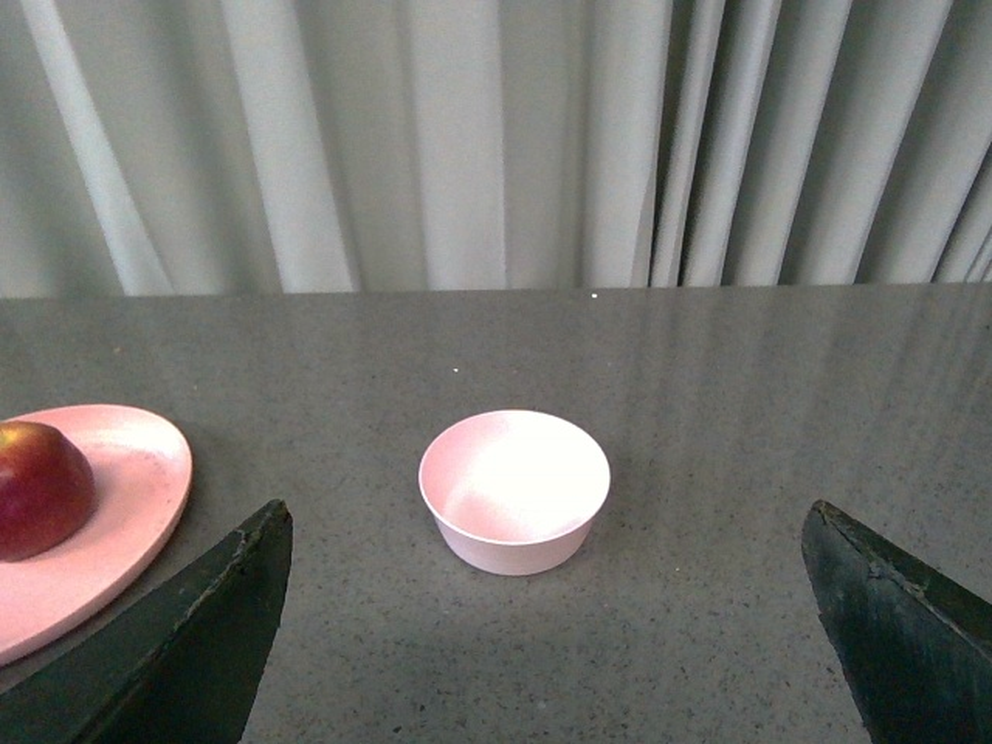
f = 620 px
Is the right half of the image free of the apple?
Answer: Yes
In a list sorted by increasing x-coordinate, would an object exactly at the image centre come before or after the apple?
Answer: After
